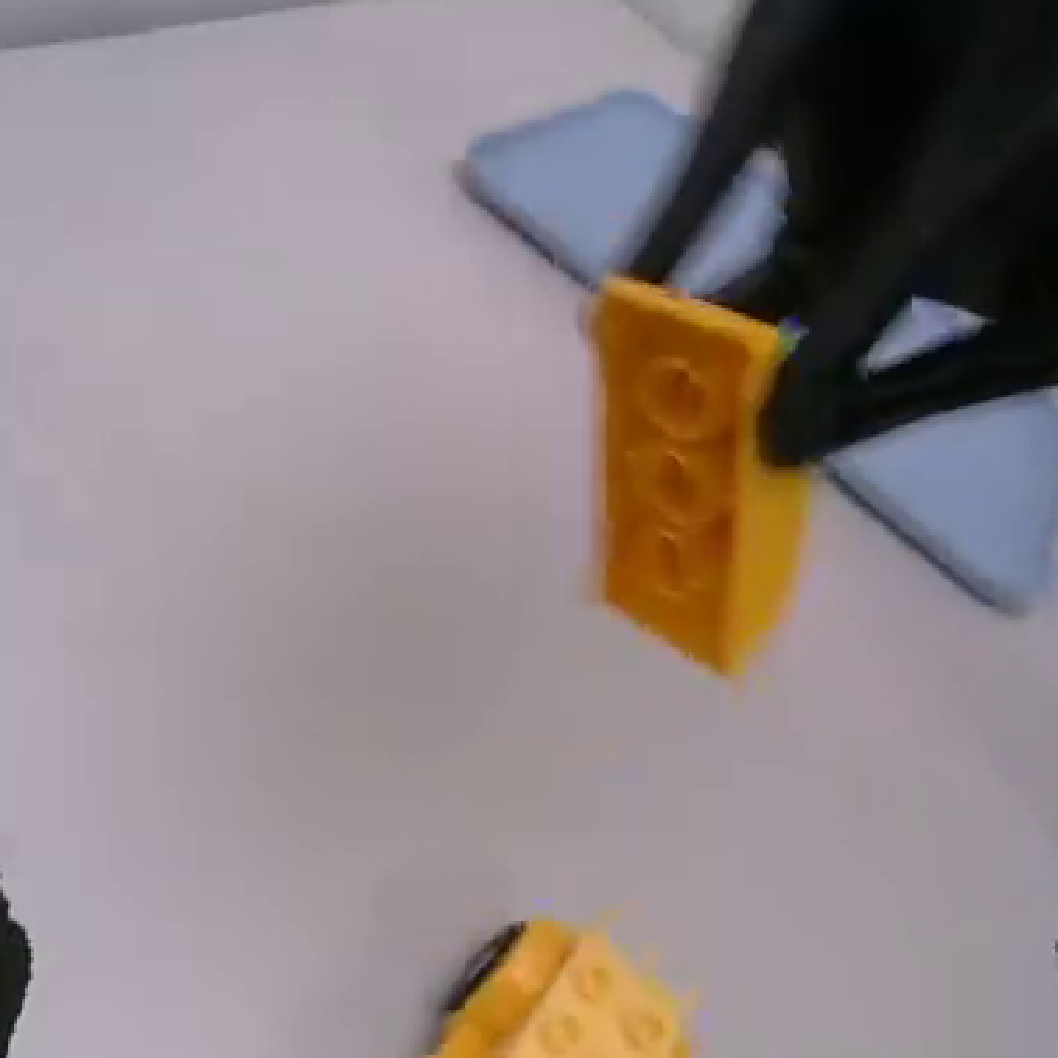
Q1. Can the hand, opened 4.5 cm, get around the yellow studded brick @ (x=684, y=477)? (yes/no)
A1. Yes.

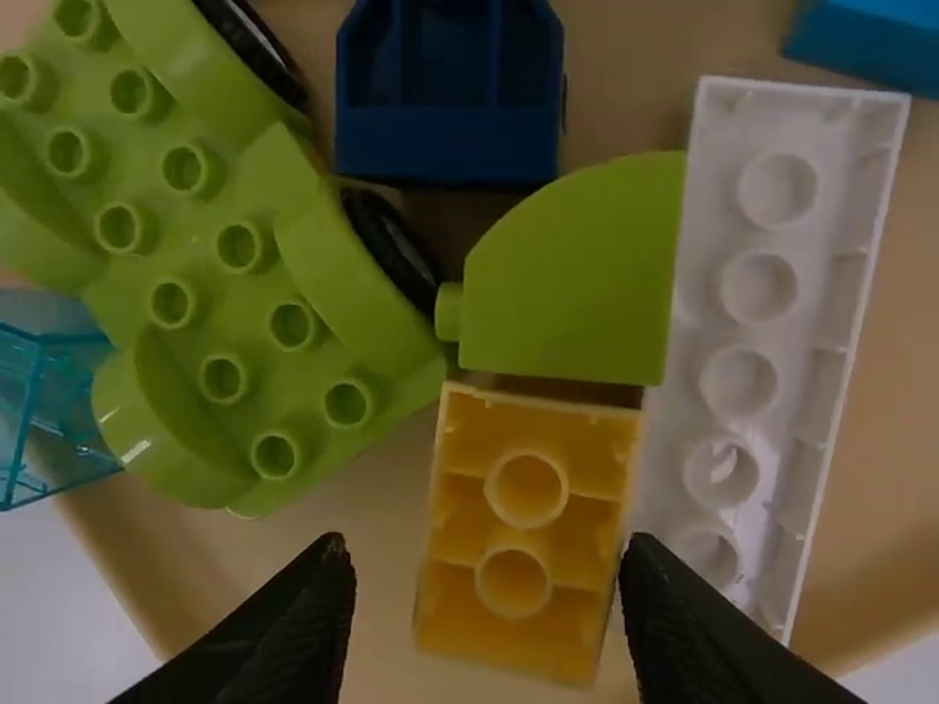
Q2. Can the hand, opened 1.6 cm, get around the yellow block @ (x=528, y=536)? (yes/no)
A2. No.

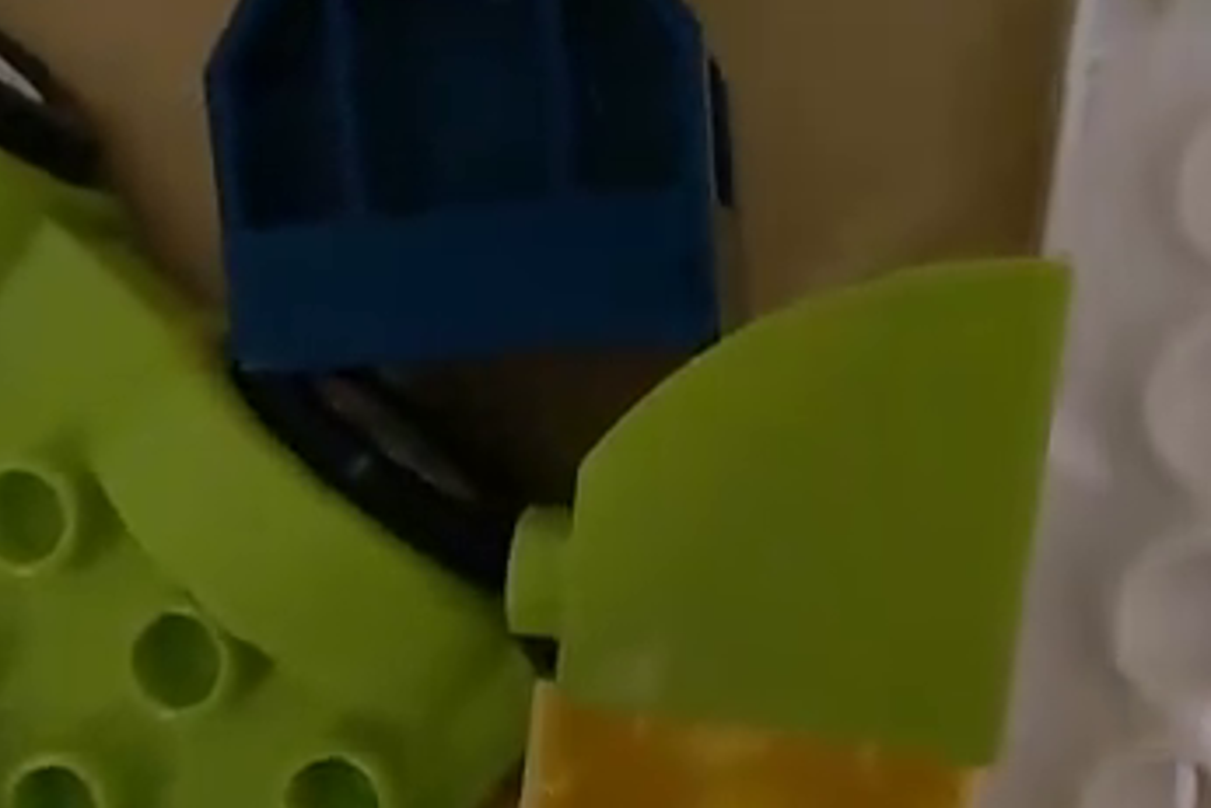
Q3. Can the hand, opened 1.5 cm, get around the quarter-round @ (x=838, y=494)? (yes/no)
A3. No.

